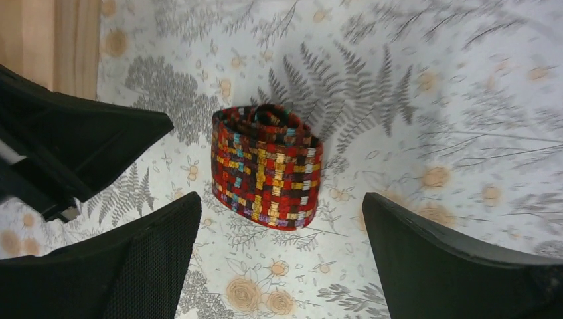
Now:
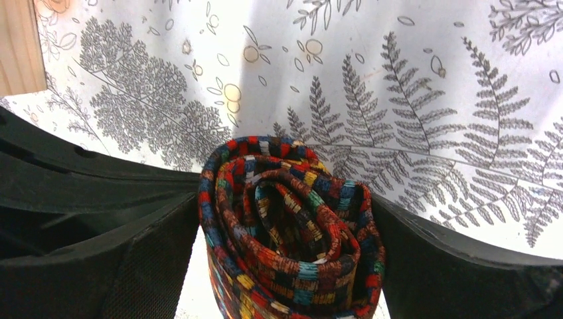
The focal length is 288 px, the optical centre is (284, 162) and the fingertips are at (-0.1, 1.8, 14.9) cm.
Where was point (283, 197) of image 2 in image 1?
[270, 117]
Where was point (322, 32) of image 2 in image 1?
[272, 46]
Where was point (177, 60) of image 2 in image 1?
[192, 72]
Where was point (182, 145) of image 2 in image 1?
[193, 125]
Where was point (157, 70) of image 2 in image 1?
[179, 80]
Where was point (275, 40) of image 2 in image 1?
[248, 53]
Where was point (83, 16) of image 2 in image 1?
[133, 56]
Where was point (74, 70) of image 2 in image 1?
[119, 90]
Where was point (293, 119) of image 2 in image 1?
[261, 93]
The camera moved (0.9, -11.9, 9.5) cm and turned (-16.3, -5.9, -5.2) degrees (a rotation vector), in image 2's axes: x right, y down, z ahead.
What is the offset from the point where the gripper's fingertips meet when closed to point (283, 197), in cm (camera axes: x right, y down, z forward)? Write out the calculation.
Same point in image 1: (270, 117)
Lens distortion: small
With the camera's turn undone = (270, 117) rotated by (16.3, 5.9, 5.2) degrees = (308, 27)
Parallax in y = 27 - 197 = -170 px
Pixels from centre = 27 - 162 = -135 px
Depth = (focal length * move down - pixels from centre * move ahead) / parallax = (288 * (-11.9) - (-135) * 9.5) / (-170) = (-3427.2 - (-1282.5)) / (-170) = -2144.7 / (-170) = 12.6 cm
Right of the camera = (x - centre x) * depth / focal length = (283 - 284) * 12.6 / 288 = 0.0 cm
Down from the camera = (y - centre y) * depth / focal length = (197 - 162) * 12.6 / 288 = 1.5 cm
From the fingertips = (right, down, depth) - fingertips = (0.0, 1.5, 12.6) - (-0.1, 1.8, 14.9) = (0.1, -0.3, -2.3) cm
Would the fingertips close on that exact spot? no
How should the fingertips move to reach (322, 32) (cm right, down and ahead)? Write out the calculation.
Same point in image 1: (272, 46)
Lens distortion: small
With the camera's turn undone = (272, 46) rotated by (16.3, 5.9, 5.2) degrees = (319, -65)
Parallax in y = -65 - 32 = -97 px
Pixels from centre = -65 - 162 = -227 px
Depth = (focal length * move down - pixels from centre * move ahead) / parallax = (288 * (-11.9) - (-227) * 9.5) / (-97) = (-3427.2 - (-2156.5)) / (-97) = -1270.7 / (-97) = 13.1 cm
Right of the camera = (x - centre x) * depth / focal length = (322 - 284) * 13.1 / 288 = 1.7 cm
Down from the camera = (y - centre y) * depth / focal length = (32 - 162) * 13.1 / 288 = -5.9 cm
From the fingertips = (right, down, depth) - fingertips = (1.7, -5.9, 13.1) - (-0.1, 1.8, 14.9) = (1.8, -7.7, -1.8) cm
Would the fingertips close on that exact spot? no
